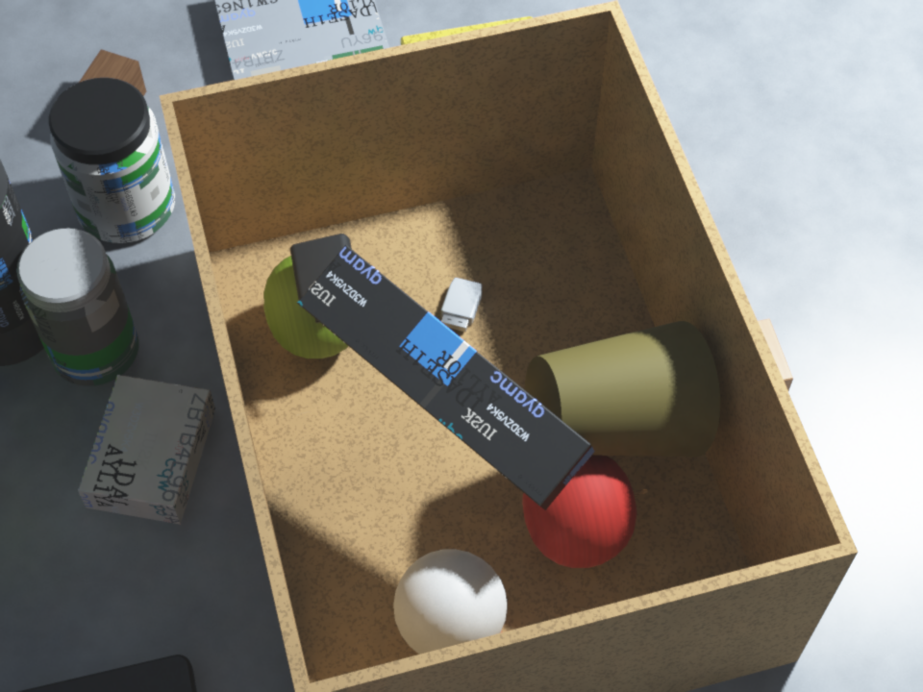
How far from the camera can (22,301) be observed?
3.361 feet

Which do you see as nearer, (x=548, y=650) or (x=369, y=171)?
(x=548, y=650)

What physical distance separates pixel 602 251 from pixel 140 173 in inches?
12.85

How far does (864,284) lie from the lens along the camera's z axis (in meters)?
1.10

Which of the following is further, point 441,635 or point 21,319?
point 21,319

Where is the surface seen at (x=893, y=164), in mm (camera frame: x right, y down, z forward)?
(320, -134, 1159)

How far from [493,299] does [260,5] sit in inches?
12.23

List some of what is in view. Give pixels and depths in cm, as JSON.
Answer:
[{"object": "plug", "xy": [461, 304], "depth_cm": 108.0}, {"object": "jar", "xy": [78, 307], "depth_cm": 97.8}]

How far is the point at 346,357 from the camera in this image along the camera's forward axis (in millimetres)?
1071

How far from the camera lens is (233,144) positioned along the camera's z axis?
40.21 inches

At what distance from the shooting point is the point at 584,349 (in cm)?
94.2

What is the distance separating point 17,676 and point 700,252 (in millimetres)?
490

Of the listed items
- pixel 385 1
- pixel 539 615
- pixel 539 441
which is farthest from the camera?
pixel 385 1

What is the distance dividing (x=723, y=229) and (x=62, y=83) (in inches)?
20.20

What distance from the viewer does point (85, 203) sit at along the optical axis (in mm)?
1080

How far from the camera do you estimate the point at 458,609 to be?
89.4 centimetres

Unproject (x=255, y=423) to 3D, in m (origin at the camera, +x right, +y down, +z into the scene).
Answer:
(-0.138, 0.052, 1.045)

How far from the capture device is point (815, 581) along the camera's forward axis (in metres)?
0.84
